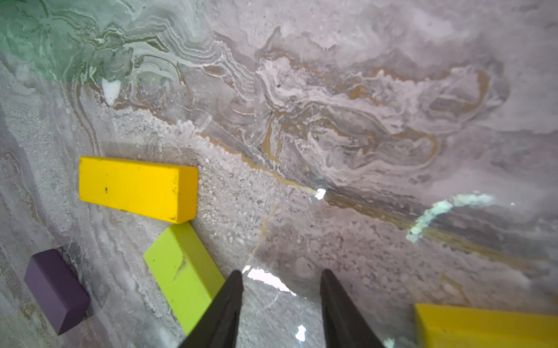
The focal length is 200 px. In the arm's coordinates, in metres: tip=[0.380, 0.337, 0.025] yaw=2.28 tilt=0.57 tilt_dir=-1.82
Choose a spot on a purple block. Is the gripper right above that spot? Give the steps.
Purple block: at (59, 293)
Spot straight below the gripper: (286, 272)
Offset right in the picture ≈ -0.185 m
Offset up in the picture ≈ -0.043 m
Picture right, in the arm's axes = (cos(yaw), sin(yaw)) = (cos(2.28), sin(2.28)) = (-0.651, 0.759)
Picture up, in the arm's axes = (-sin(yaw), cos(yaw)) = (-0.759, -0.651)
Move = offset right × picture right + offset up × picture up = -0.185 × (-0.651, 0.759) + (-0.043) × (-0.759, -0.651) = (0.153, -0.112) m
Goal = tip + move = (0.380, 0.337) + (0.153, -0.112) = (0.533, 0.225) m
Distance to move = √(0.153² + (-0.112)²) = 0.190 m
Lined up (within 0.02 m)? 0.190 ≥ 0.02, so no
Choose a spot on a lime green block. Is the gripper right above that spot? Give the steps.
Lime green block: at (183, 267)
Spot straight below the gripper: (286, 272)
Offset right in the picture ≈ -0.056 m
Offset up in the picture ≈ -0.001 m
Picture right, in the arm's axes = (cos(yaw), sin(yaw)) = (cos(2.28), sin(2.28)) = (-0.651, 0.759)
Picture up, in the arm's axes = (-sin(yaw), cos(yaw)) = (-0.759, -0.651)
Move = offset right × picture right + offset up × picture up = -0.056 × (-0.651, 0.759) + (-0.001) × (-0.759, -0.651) = (0.037, -0.042) m
Goal = tip + move = (0.380, 0.337) + (0.037, -0.042) = (0.417, 0.295) m
Distance to move = √(0.037² + (-0.042)²) = 0.056 m
Lined up (within 0.02 m)? 0.056 ≥ 0.02, so no
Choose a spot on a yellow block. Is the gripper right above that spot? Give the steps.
Yellow block: at (154, 190)
Spot straight below the gripper: (286, 272)
Offset right in the picture ≈ -0.075 m
Offset up in the picture ≈ 0.040 m
Picture right, in the arm's axes = (cos(yaw), sin(yaw)) = (cos(2.28), sin(2.28)) = (-0.651, 0.759)
Picture up, in the arm's axes = (-sin(yaw), cos(yaw)) = (-0.759, -0.651)
Move = offset right × picture right + offset up × picture up = -0.075 × (-0.651, 0.759) + 0.040 × (-0.759, -0.651) = (0.018, -0.083) m
Goal = tip + move = (0.380, 0.337) + (0.018, -0.083) = (0.398, 0.254) m
Distance to move = √(0.018² + (-0.083)²) = 0.085 m
Lined up (within 0.02 m)? 0.085 ≥ 0.02, so no
